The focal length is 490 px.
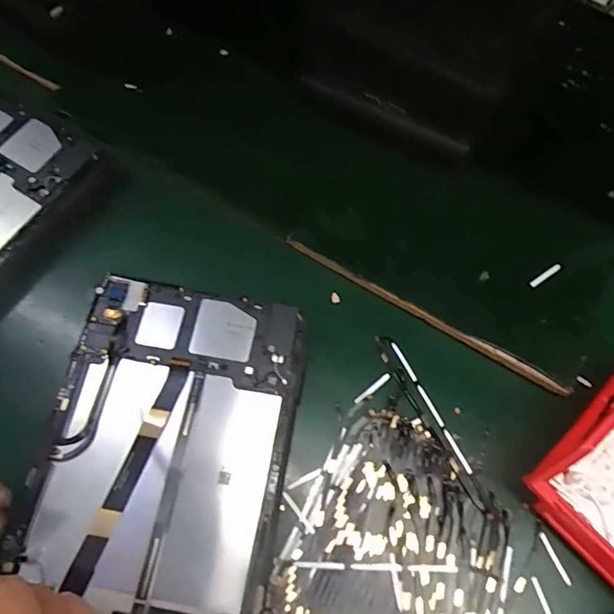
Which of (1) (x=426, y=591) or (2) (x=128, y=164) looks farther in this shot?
(2) (x=128, y=164)

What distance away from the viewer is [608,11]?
0.51m

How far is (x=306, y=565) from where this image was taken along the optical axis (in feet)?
1.00

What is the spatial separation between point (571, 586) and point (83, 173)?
457 mm

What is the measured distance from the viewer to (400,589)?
30.3 centimetres

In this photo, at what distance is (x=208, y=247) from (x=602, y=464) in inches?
12.87

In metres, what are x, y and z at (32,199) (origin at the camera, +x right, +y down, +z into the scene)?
(-0.217, -0.085, 0.385)

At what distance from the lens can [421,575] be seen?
1.000ft

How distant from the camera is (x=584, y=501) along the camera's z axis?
321mm

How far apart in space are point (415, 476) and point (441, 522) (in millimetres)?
32

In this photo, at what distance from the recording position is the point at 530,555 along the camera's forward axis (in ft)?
1.03

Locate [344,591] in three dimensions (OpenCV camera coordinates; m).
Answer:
(0.023, 0.176, 0.300)

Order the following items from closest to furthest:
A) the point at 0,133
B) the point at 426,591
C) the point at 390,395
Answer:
1. the point at 426,591
2. the point at 390,395
3. the point at 0,133

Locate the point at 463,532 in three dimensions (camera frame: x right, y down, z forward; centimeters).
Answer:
(10.2, 14.7, 31.7)

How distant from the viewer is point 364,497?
12.65 inches

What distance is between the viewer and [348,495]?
0.32 meters

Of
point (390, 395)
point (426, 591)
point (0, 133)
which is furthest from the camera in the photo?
point (0, 133)

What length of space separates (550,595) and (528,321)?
0.18 meters

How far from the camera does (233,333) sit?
34.2 cm

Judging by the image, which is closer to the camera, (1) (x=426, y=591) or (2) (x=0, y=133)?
(1) (x=426, y=591)

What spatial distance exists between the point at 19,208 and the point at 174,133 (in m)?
0.19

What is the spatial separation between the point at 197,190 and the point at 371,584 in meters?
0.33
